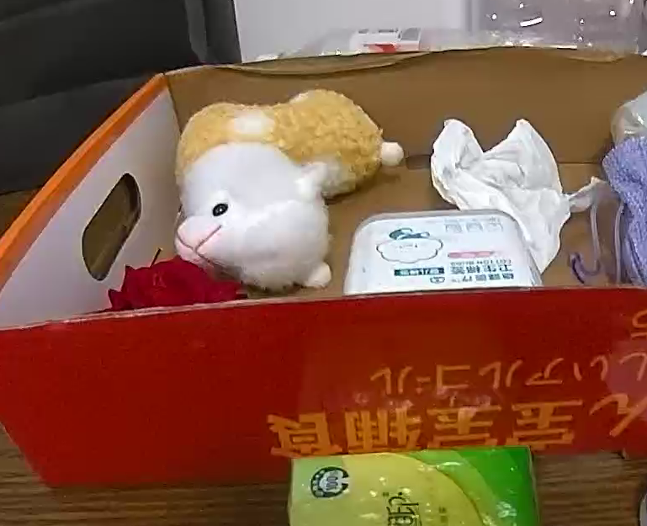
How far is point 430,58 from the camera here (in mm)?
323

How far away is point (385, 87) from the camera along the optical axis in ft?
1.09

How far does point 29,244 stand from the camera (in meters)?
0.20

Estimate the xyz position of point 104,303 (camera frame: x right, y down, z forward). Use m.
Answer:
(-0.088, 0.013, 0.241)

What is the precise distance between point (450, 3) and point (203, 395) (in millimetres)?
404

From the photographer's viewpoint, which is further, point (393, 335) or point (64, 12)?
point (64, 12)

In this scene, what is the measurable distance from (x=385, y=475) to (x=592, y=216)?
17.0 centimetres

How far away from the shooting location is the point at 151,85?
31.6 centimetres

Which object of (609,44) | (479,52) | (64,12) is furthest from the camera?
(609,44)

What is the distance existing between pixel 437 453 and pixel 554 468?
0.04 meters

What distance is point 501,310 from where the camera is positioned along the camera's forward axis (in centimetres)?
13.4

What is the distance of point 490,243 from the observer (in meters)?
0.20

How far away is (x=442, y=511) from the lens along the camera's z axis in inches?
5.38

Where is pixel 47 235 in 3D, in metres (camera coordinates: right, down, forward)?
(-0.098, -0.013, 0.208)

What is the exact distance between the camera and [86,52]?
1.232 ft

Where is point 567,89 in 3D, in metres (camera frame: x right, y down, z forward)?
(0.129, -0.101, 0.321)

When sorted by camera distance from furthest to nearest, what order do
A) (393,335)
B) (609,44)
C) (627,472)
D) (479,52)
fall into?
1. (609,44)
2. (479,52)
3. (627,472)
4. (393,335)

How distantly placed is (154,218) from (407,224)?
5.62 inches

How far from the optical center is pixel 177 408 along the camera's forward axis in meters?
0.16

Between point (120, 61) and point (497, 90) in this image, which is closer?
point (497, 90)

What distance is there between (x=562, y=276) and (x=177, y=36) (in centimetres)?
27.0

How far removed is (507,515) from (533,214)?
162 mm
